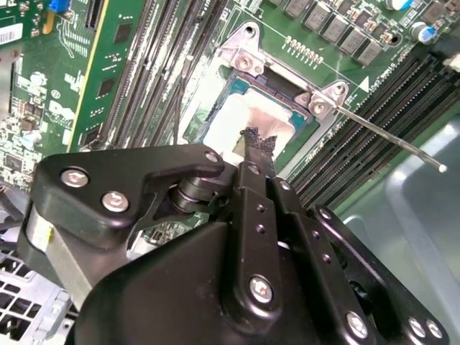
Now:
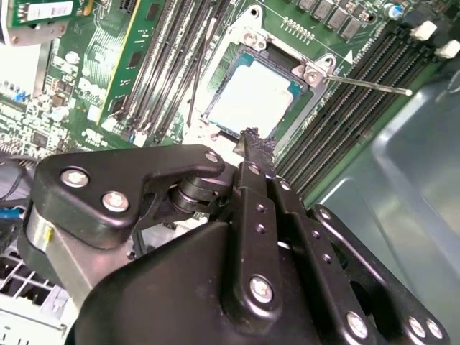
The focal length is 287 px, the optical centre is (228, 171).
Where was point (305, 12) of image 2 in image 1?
[313, 32]
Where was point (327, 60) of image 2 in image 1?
[337, 87]
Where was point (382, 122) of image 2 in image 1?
[401, 157]
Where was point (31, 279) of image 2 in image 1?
[11, 308]
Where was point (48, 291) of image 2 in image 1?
[28, 323]
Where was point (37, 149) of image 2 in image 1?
[11, 172]
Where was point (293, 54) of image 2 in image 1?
[296, 82]
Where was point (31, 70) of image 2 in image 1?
out of view
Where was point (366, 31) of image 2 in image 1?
[387, 56]
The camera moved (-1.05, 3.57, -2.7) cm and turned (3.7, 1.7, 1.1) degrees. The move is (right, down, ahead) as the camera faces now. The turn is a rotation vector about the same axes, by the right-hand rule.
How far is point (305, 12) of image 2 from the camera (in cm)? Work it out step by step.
Match in image 1: (313, 32)
Lens distortion: small
With the camera's turn undone = (313, 32) rotated by (-3.7, -1.7, -1.1) degrees = (299, 54)
Shift in y = 54 − 12 = 42 px
Pixels from centre = 54 − 171 = -117 px
Depth = (focal length × move down − pixels from centre × move ahead) ÷ shift = (287 × 3.57 − (-117) × (-2.7)) ÷ 42 = (1024.59 − 315.9) ÷ 42 = 708.69 ÷ 42 = 16.9 cm
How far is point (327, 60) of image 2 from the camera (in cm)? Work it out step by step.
Match in image 1: (337, 87)
Lens distortion: small
With the camera's turn undone = (337, 87) rotated by (-3.7, -1.7, -1.1) degrees = (324, 106)
Shift in y = 106 − 60 = 46 px
Pixels from centre = 106 − 171 = -65 px
Depth = (focal length × move down − pixels from centre × move ahead) ÷ shift = (287 × 3.57 − (-65) × (-2.7)) ÷ 46 = (1024.59 − 175.5) ÷ 46 = 849.09 ÷ 46 = 18.5 cm
